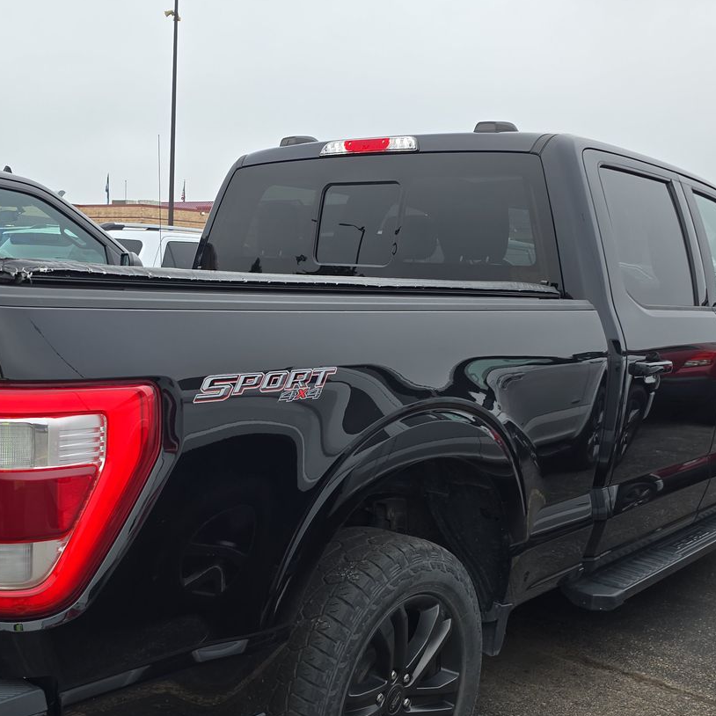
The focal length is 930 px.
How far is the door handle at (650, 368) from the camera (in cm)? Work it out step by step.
Edge pixels: (627, 368), (672, 368)
Actual span ≈ 14.4 cm
Apparent span = 672 - 627 = 45 px
Depth = focal length · actual span / apparent span = 930 · 14.4 / 45 = 297.6 cm
